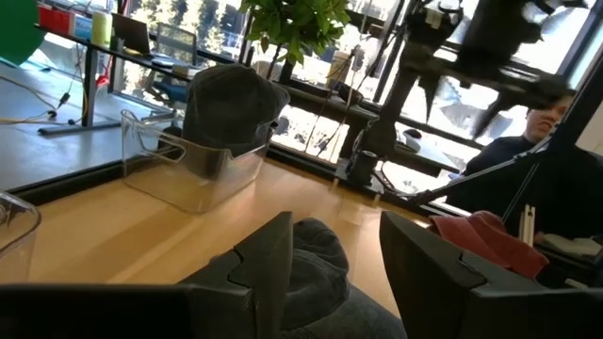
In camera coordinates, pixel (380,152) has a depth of 72 centimetres.
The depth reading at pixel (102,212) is 38 centimetres.
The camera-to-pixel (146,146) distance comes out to 42 centimetres.
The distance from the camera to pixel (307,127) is 121 centimetres.
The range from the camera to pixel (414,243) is 8 centimetres.
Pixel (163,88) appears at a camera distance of 301 centimetres.
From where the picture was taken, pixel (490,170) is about 69 centimetres away.
